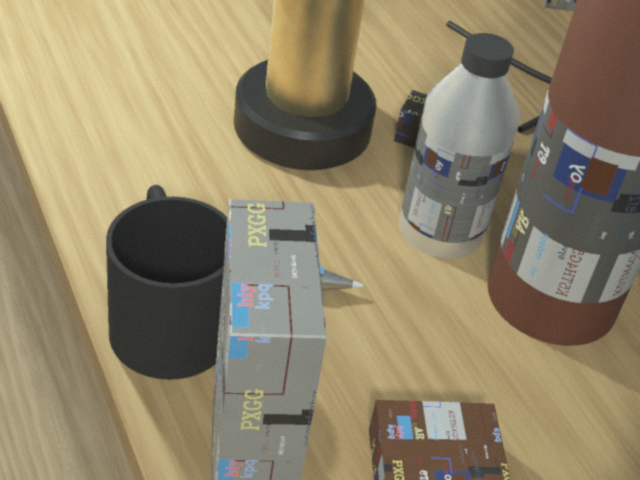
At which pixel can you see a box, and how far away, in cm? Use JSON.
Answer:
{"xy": [267, 341], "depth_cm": 43.1}

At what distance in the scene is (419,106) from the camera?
2.614 ft

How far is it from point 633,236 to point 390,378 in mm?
166

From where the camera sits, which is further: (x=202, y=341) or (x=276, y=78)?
(x=276, y=78)

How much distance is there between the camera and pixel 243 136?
77.9 cm

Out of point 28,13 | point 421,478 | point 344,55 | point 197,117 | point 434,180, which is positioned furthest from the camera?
point 28,13

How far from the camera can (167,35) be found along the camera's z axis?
883mm

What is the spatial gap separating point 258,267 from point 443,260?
289 mm

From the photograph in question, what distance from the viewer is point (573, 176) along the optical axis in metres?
0.595

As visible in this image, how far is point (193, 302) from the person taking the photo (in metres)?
0.580

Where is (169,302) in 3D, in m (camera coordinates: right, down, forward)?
(-0.082, 0.034, 0.575)

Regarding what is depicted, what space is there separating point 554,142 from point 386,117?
25.4cm

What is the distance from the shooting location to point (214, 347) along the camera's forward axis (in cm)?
62.0

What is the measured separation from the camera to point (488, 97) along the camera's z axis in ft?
2.125

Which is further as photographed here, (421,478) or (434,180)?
(434,180)

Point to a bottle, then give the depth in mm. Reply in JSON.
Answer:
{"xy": [461, 152], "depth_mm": 662}

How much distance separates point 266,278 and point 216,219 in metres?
0.173

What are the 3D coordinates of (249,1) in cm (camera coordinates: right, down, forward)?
(-6.2, -21.1, 93.8)

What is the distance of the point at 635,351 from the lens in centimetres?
68.1
